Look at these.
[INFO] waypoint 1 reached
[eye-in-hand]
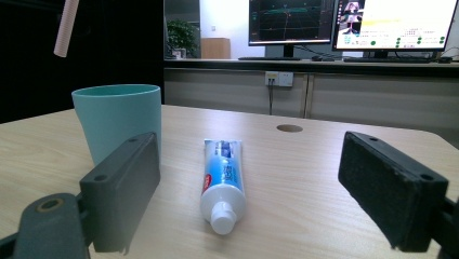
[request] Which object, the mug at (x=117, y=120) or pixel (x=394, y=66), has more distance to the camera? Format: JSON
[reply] {"result": "pixel (x=394, y=66)"}
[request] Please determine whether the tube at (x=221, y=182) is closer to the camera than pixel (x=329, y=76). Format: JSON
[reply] {"result": true}
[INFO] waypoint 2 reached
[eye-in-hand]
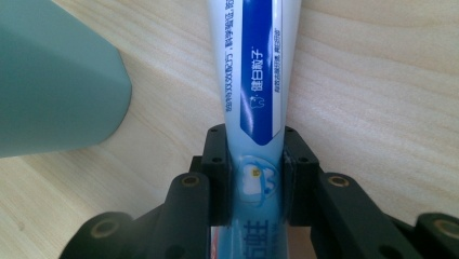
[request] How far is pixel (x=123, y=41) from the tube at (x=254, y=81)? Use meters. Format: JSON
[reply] {"result_m": 0.11}
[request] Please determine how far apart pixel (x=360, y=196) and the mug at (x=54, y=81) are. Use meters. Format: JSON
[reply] {"result_m": 0.11}
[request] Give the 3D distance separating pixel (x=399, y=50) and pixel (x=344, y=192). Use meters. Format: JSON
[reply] {"result_m": 0.08}
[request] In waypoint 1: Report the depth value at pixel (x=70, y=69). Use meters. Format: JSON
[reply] {"result_m": 1.27}
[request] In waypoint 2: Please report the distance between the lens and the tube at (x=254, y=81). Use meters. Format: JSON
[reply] {"result_m": 0.08}
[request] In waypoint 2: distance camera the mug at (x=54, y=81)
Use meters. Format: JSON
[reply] {"result_m": 0.09}
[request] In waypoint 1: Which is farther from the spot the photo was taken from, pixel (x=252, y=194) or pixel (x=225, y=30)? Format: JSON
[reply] {"result": "pixel (x=225, y=30)"}
